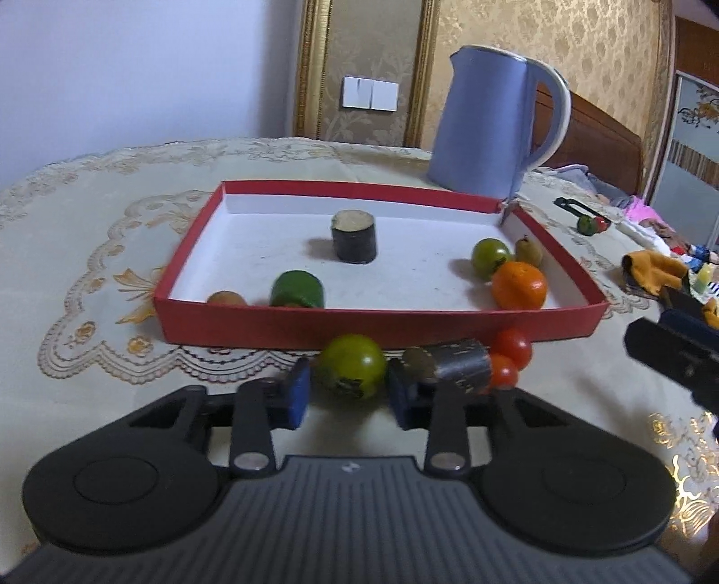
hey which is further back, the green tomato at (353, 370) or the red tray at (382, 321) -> The red tray.
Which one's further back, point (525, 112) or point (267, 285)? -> Point (525, 112).
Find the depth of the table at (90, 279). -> ~20.5 cm.
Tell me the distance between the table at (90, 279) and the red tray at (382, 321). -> ~22.4 cm.
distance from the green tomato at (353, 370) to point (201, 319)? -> ~8.4 cm.
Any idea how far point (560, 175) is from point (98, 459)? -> ~146.0 cm.
